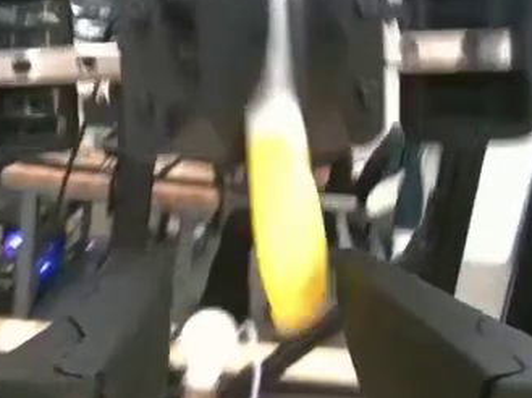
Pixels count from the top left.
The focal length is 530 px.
[request] How far forward until the jaws are level with the yellow marker @ [290, 233]?
[reply] 0.7cm.
[request] Where is the yellow marker @ [290, 233] vertically relative to where my hand is pointing, in the wrist camera image?
[reply] 0.6cm up.
[request] For alignment with the yellow marker @ [290, 233], what lateral step should the arm take?
[reply] 0.7cm to the right.
